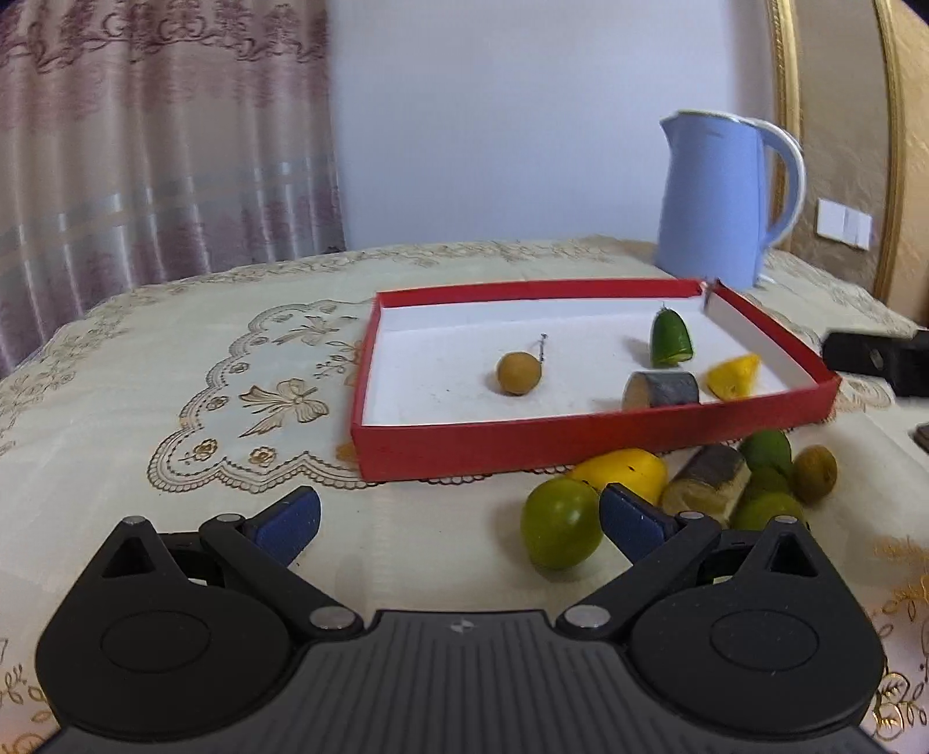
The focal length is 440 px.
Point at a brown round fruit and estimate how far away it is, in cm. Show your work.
Location: (518, 374)
Edges: (496, 373), (541, 373)
Size in the image = 541 - 496 = 45 px
Physical size ≈ 2.7 cm
Depth = focal length * physical size / size in the image = 440 * 2.7 / 45 = 26.4 cm
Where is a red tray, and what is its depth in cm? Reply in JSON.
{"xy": [523, 444], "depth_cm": 19.9}
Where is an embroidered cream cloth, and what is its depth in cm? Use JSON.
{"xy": [204, 377], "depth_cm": 30.7}
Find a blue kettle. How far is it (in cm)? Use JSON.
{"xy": [717, 200], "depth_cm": 43.7}
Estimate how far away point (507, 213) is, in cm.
120.5
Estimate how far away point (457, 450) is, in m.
0.198
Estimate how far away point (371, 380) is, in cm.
27.3
